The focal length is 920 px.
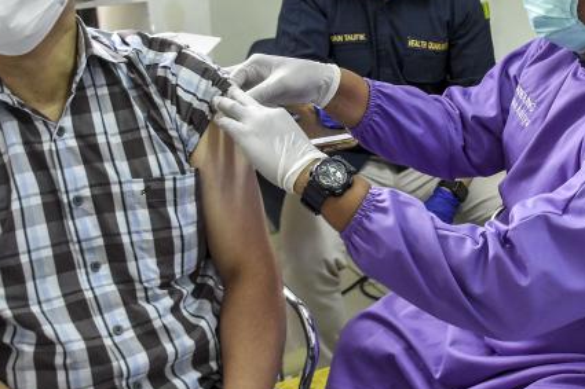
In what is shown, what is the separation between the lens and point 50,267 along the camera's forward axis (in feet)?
4.61

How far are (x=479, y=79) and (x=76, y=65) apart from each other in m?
1.60

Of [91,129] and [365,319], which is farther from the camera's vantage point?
[365,319]

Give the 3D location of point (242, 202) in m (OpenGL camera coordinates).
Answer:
(-0.08, -0.01, -1.57)

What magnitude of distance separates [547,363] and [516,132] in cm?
45

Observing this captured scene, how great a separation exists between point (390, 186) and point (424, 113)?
2.70 ft

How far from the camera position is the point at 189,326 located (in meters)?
1.49

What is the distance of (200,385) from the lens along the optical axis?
58.8 inches

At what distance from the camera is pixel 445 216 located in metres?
2.65

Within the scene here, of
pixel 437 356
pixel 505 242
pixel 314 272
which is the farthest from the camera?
pixel 314 272

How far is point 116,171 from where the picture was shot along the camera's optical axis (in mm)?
1456

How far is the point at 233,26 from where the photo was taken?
3.72 metres

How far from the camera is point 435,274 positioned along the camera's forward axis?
1.33 metres

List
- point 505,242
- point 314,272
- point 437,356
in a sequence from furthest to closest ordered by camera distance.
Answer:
point 314,272 → point 437,356 → point 505,242

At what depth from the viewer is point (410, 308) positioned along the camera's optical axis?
5.76 ft

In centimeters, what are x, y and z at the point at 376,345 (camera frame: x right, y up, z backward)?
(15, -28, -167)

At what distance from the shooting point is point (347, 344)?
171cm

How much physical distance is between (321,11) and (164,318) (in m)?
1.55

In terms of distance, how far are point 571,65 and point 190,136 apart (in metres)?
0.69

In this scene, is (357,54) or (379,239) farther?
(357,54)

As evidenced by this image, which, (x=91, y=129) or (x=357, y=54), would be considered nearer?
(x=91, y=129)

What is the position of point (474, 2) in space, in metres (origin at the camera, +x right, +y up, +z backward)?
(0.57, 0.61, -2.85)

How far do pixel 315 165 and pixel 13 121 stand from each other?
0.45m
